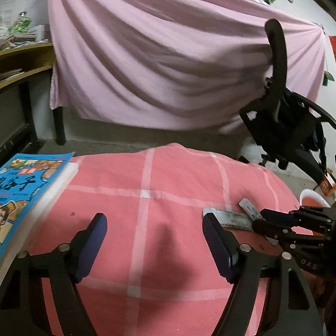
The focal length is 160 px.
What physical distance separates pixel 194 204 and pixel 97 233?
11.0cm

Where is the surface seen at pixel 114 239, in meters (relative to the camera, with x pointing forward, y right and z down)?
(0.118, -0.044, 0.060)

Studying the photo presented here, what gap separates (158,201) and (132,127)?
0.86 meters

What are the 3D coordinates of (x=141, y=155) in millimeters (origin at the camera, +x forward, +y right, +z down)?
(209, -35, -17)

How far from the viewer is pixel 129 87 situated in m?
0.72

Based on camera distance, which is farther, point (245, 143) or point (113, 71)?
point (245, 143)

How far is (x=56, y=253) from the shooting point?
57mm

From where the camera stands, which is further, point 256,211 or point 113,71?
point 113,71

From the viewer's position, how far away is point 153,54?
62.3 cm

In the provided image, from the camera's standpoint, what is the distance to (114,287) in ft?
0.28

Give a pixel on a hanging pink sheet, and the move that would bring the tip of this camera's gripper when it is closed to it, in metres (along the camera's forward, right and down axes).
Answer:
(165, 64), offset (0.541, 0.014, -0.552)

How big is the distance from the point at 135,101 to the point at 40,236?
793 millimetres

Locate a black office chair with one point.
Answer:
[289,124]

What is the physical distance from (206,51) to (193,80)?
184mm

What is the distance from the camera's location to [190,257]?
120 millimetres

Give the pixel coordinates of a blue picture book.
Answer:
(2, 202)

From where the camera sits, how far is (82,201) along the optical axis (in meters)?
0.14

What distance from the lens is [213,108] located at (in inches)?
33.41

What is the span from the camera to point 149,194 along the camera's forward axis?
0.538ft

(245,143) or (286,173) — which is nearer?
(245,143)
